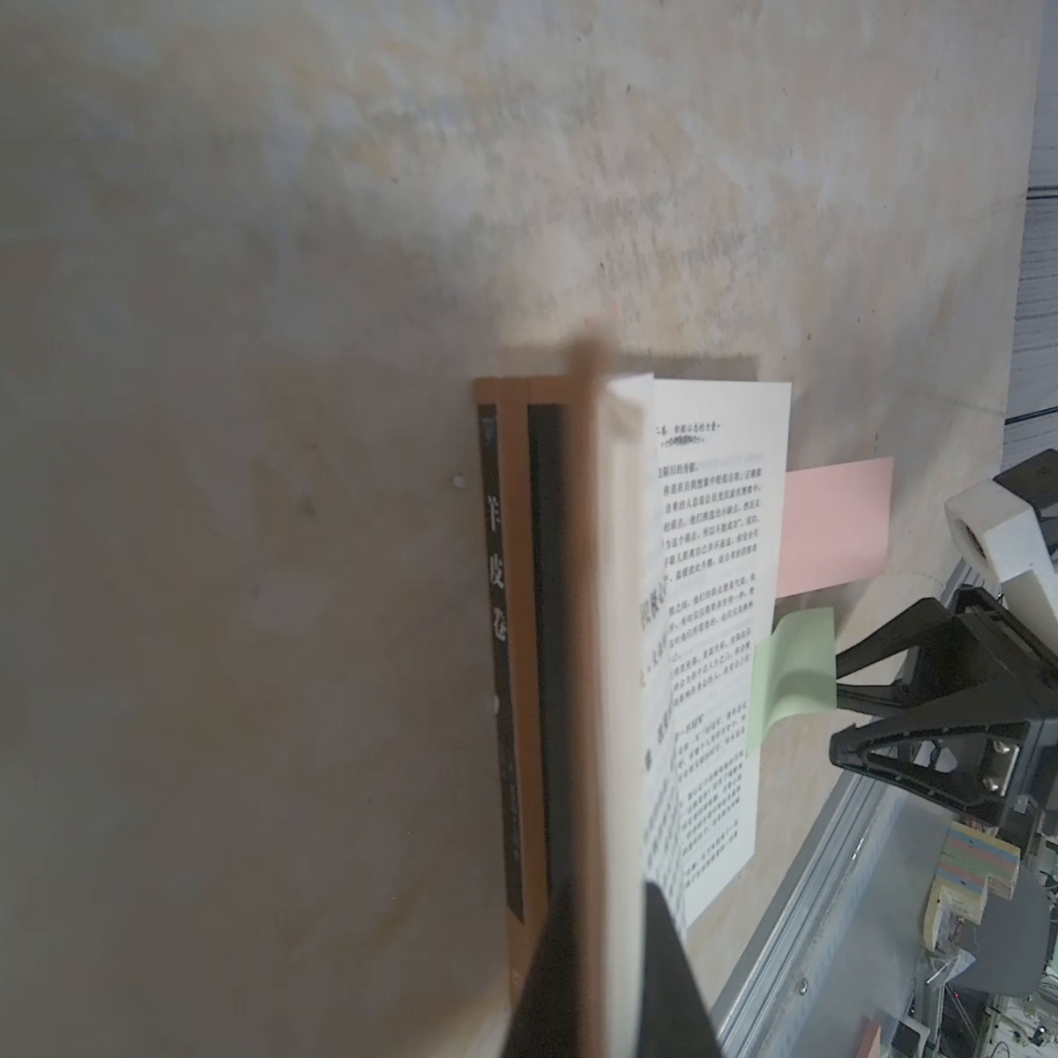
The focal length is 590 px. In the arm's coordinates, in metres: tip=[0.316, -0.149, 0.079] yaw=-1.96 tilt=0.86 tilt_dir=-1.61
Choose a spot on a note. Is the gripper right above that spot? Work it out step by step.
Note: at (794, 677)
Where the gripper would land: (374, 735)
Error right in the image ≈ 0.196 m
Error up in the image ≈ -0.045 m (measured parallel to the ground, though from here the point appears above the landing spot)
Image right, in the arm's axes = (cos(yaw), sin(yaw)) = (cos(-1.96), sin(-1.96)) = (-0.379, -0.925)
Image up, in the arm's axes = (-sin(yaw), cos(yaw)) = (0.925, -0.379)
Move = error right × image right + error up × image up = 0.196 × (-0.379, -0.925) + (-0.045) × (0.925, -0.379) = (-0.116, -0.164) m
Target = tip + move = (0.316, -0.149) + (-0.116, -0.164) = (0.200, -0.313) m
Length of the move = √((-0.116)² + (-0.164)²) = 0.201 m
Lined up (within 0.02 m)? 0.201 ≥ 0.02, so no
